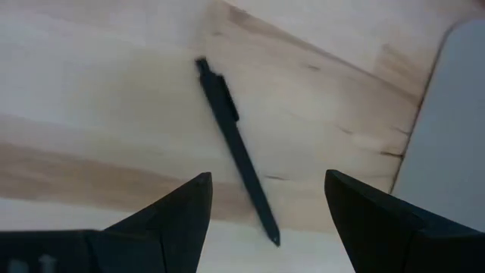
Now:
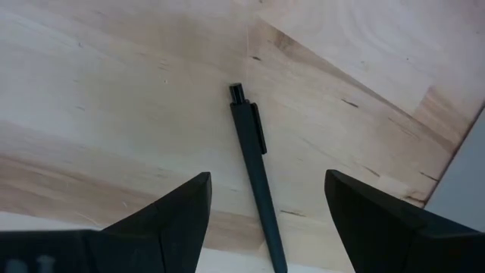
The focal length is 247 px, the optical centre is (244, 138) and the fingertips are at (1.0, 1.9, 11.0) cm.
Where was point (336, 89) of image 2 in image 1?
[296, 55]
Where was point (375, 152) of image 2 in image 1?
[344, 112]
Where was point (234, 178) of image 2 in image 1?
[213, 148]
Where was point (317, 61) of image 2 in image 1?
[274, 32]
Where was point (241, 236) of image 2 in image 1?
[230, 205]
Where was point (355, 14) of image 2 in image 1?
out of view
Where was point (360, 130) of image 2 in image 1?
[325, 91]
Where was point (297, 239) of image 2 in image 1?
[285, 204]
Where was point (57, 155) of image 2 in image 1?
[52, 140]
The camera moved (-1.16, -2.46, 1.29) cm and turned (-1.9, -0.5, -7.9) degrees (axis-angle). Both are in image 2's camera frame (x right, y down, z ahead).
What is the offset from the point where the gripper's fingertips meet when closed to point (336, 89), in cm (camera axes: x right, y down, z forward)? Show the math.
Same point in image 1: (296, 55)
Lens distortion: small
Without the rotation = (296, 55) rotated by (1.9, 0.5, 7.9) degrees = (310, 54)
Parallax in y = 54 - 89 = -35 px
Pixels from centre = 54 - 138 = -84 px
Depth = (focal length * move down - pixels from centre * move ahead) / parallax = (247 * (-2.46) - (-84) * 1.29) / (-35) = (-607.62 - (-108.36)) / (-35) = -499.26 / (-35) = 14.3 cm
Right of the camera = (x - centre x) * depth / focal length = (336 - 244) * 14.3 / 247 = 5.3 cm
Down from the camera = (y - centre y) * depth / focal length = (89 - 138) * 14.3 / 247 = -2.8 cm
Offset = (right, down, depth) - fingertips = (5.3, -2.8, 14.3) - (1.0, 1.9, 11.0) = (4.3, -4.7, 3.3) cm
Between the fingers? no
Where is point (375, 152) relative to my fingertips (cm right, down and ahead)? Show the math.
Same point in image 1: (344, 112)
Lens distortion: small
Without the rotation = (344, 112) rotated by (1.9, 0.5, 7.9) degrees = (350, 118)
Parallax in y = 118 - 152 = -34 px
Pixels from centre = 118 - 138 = -20 px
Depth = (focal length * move down - pixels from centre * move ahead) / parallax = (247 * (-2.46) - (-20) * 1.29) / (-34) = (-607.62 - (-25.8)) / (-34) = -581.82 / (-34) = 17.1 cm
Right of the camera = (x - centre x) * depth / focal length = (375 - 244) * 17.1 / 247 = 9.1 cm
Down from the camera = (y - centre y) * depth / focal length = (152 - 138) * 17.1 / 247 = 1.0 cm
Offset = (right, down, depth) - fingertips = (9.1, 1.0, 17.1) - (1.0, 1.9, 11.0) = (8.1, -0.9, 6.1) cm
Between the fingers? no
